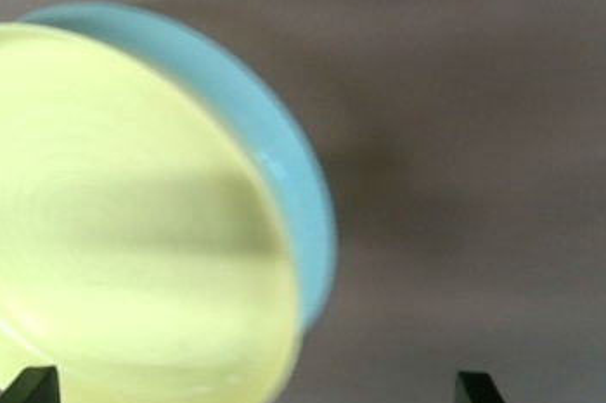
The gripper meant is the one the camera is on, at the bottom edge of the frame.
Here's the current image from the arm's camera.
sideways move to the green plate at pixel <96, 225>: left 7.1 centimeters
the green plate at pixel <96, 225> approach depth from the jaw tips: 10.3 centimeters
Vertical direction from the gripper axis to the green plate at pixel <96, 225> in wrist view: up
